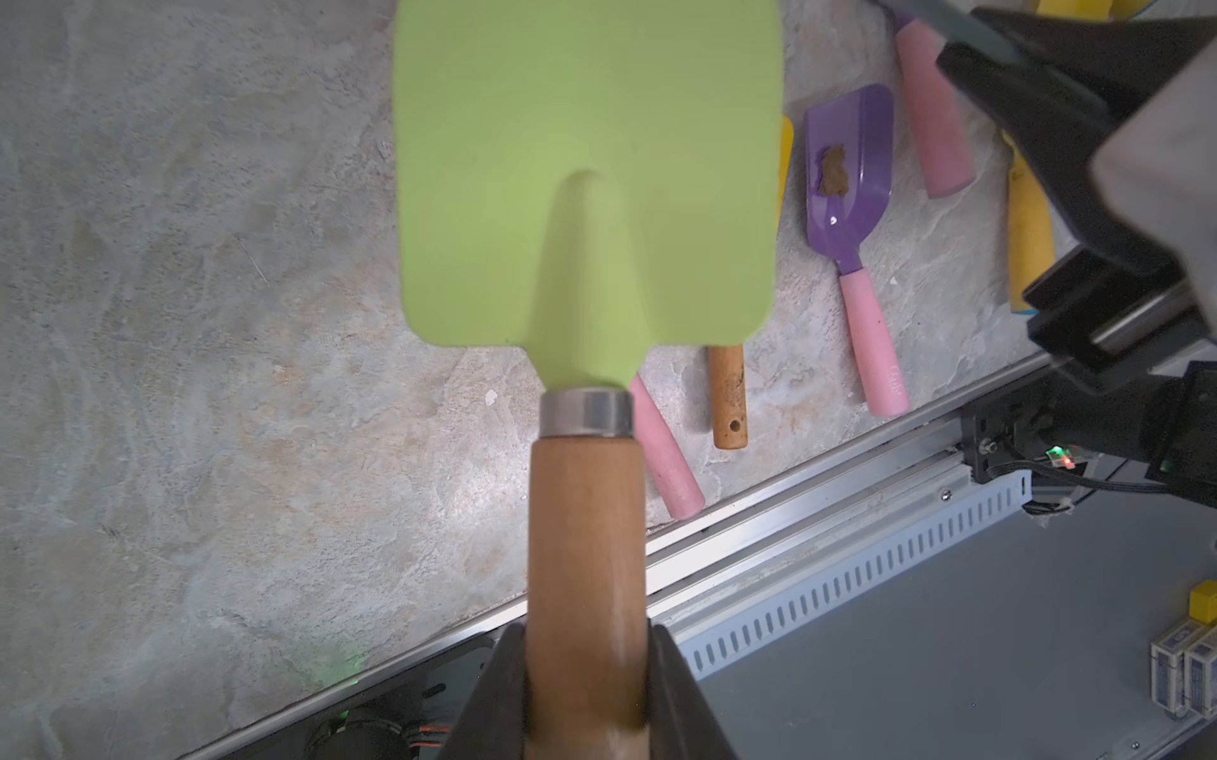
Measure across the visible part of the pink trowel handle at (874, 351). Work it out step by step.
Physical size ≈ 10.1 cm
Edge pixels: (853, 272), (892, 415)
Size in the image = √((892 - 853)² + (415 - 272)²) = 148 px
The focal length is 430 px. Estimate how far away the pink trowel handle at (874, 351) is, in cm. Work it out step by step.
Distance = focal length × physical size / size in the image = 430 × 10.1 / 148 = 29.3 cm
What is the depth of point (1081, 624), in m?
0.463
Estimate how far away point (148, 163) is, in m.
0.198
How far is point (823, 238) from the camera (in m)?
0.287
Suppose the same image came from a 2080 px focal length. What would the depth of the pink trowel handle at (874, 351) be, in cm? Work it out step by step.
Distance = focal length × physical size / size in the image = 2080 × 10.1 / 148 = 141.9 cm
